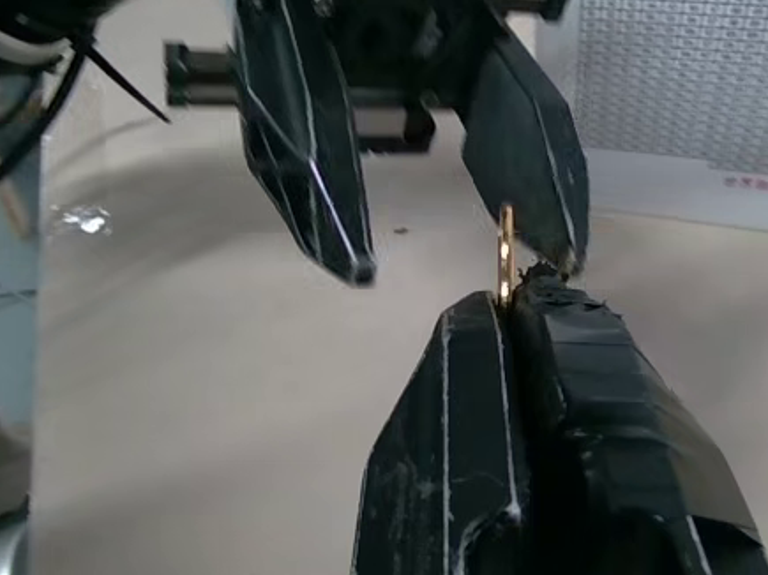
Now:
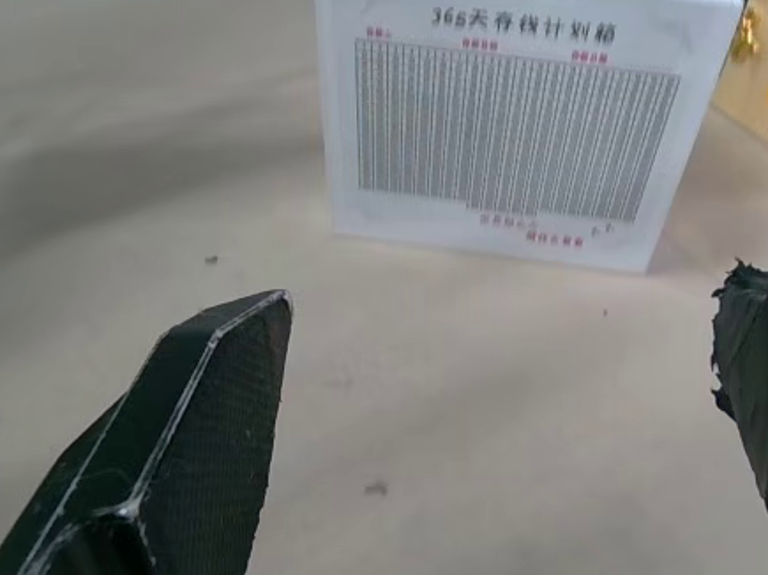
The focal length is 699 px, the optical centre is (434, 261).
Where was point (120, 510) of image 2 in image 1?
on the gripper
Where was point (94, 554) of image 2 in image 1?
on the gripper
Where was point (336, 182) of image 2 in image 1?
hidden
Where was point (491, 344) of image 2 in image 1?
[742, 339]
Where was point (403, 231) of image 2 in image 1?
[622, 197]
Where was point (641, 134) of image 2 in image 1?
out of view
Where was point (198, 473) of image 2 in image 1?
on the gripper
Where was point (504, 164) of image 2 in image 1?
[765, 112]
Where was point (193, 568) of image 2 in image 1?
on the gripper
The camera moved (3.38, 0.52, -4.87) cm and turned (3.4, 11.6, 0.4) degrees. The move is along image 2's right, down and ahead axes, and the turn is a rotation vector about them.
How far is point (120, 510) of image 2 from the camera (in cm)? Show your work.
In image 1: it moves with the camera, so can't triangulate
Estimated depth ≈ 5.8 cm
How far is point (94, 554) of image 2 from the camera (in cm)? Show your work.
In image 1: it moves with the camera, so can't triangulate
Estimated depth ≈ 5.7 cm
